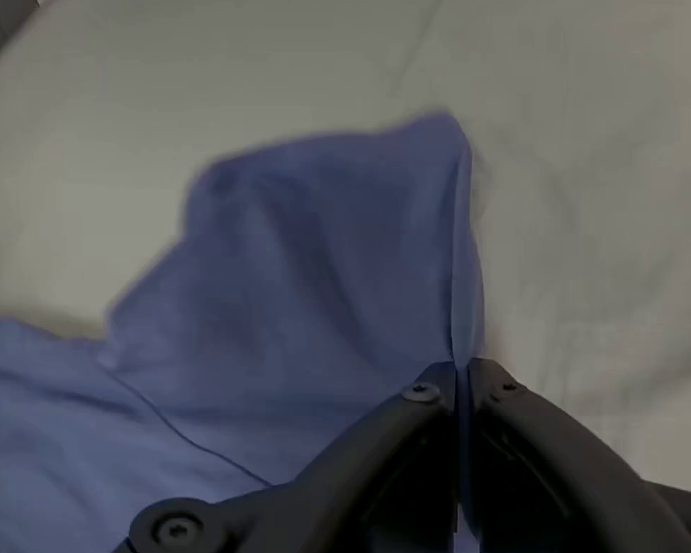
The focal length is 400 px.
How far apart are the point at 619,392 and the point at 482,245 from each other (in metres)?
0.082

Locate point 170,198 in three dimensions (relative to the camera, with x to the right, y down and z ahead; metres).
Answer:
(-0.104, -0.040, 0.224)

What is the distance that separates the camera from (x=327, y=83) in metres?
0.235

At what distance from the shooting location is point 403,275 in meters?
0.163

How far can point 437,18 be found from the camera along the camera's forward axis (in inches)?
9.66

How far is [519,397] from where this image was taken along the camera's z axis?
0.084m

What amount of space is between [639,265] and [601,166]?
5.7cm

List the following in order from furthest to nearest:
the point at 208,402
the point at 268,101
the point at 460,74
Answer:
1. the point at 268,101
2. the point at 460,74
3. the point at 208,402

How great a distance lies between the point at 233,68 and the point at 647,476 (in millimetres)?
337

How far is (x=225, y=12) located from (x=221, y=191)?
9.53 inches

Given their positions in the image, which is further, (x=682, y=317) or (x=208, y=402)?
(x=208, y=402)

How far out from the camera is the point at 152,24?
363 millimetres

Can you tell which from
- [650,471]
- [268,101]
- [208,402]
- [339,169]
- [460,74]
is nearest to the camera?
[650,471]

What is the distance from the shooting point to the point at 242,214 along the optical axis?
194mm

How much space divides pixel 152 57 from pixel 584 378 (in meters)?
0.406

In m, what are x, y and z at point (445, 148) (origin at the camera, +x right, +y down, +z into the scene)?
(0.046, -0.060, 0.180)

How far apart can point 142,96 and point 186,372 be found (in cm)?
23.1

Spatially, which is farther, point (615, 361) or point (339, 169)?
point (339, 169)

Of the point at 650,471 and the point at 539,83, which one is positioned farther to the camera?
the point at 539,83

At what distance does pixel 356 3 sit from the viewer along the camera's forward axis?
27.9 centimetres

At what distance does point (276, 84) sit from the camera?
0.812 ft

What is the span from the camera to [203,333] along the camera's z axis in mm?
179

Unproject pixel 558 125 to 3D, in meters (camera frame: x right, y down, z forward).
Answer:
(0.110, -0.079, 0.180)
